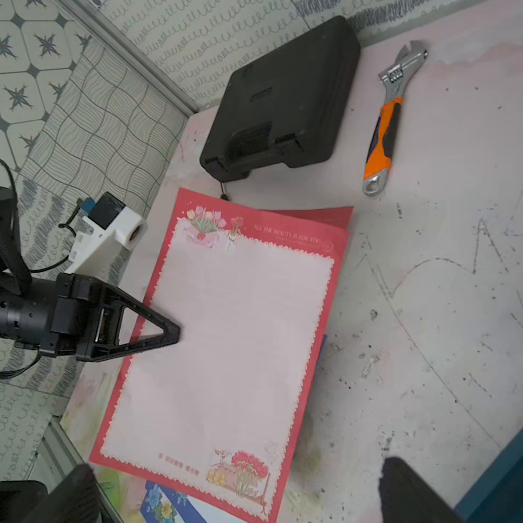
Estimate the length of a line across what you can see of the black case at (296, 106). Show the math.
Real size ~ 25.3 cm
Opposite edges: (200, 158), (353, 76)
Size in pixels = sqrt((353 - 200)**2 + (158 - 76)**2) = 174 px
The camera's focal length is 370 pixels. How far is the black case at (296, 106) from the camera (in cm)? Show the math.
Depth = focal length * real size / size in pixels = 370 * 25.3 / 174 = 53.8 cm
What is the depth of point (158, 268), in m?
0.353
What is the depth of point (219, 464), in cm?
31.1
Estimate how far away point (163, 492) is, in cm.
46.2
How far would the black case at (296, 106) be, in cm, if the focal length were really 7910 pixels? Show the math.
Depth = focal length * real size / size in pixels = 7910 * 25.3 / 174 = 1150.1 cm
